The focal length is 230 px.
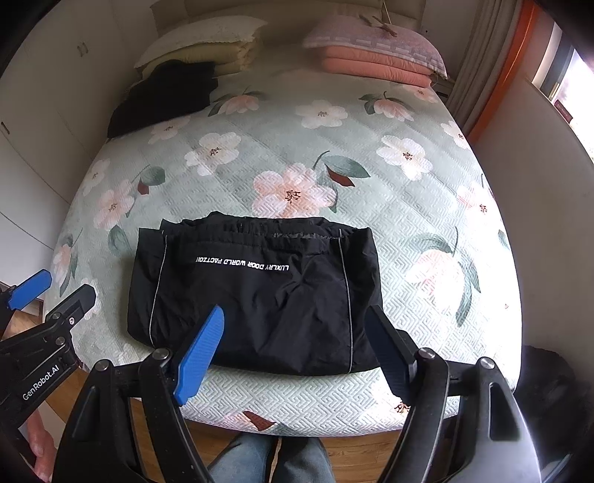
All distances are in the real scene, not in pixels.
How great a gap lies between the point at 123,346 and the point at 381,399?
1.941 ft

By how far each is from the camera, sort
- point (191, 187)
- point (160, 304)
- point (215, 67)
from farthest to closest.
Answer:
1. point (215, 67)
2. point (191, 187)
3. point (160, 304)

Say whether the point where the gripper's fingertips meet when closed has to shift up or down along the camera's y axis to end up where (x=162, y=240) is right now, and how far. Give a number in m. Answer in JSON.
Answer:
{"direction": "up", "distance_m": 0.055}

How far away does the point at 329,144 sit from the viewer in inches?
25.47

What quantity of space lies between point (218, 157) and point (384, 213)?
19.76 inches

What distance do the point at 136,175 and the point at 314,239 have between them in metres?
0.662

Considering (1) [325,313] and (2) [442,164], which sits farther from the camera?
(2) [442,164]

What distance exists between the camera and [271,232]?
428 millimetres

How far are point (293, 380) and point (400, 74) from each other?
4.394 ft

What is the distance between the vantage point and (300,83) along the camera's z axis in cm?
82.6

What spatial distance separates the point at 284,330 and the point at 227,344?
10.1cm

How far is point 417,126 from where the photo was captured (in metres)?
0.716

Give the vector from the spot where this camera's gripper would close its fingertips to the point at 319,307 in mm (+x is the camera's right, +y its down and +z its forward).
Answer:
(41, 60, 248)

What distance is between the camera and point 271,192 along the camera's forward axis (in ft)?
1.857

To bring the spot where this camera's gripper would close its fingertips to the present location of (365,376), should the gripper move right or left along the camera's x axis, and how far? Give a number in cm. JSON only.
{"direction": "right", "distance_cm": 14.1}

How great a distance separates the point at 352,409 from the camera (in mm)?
361

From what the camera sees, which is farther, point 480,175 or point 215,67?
point 215,67

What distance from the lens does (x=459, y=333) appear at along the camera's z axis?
1.351 feet

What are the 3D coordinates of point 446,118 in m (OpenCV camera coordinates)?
(0.711, -0.615, 0.759)

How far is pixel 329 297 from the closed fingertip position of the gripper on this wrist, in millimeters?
269

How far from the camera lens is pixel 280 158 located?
24.35 inches

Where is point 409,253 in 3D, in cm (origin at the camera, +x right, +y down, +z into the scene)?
(27.5, 0.9, 49.9)

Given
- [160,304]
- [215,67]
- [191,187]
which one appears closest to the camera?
[160,304]

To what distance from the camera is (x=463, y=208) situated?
21.97 inches

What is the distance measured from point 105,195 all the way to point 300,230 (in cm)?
72.4

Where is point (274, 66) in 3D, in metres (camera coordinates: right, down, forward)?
(-0.104, -0.983, 0.931)
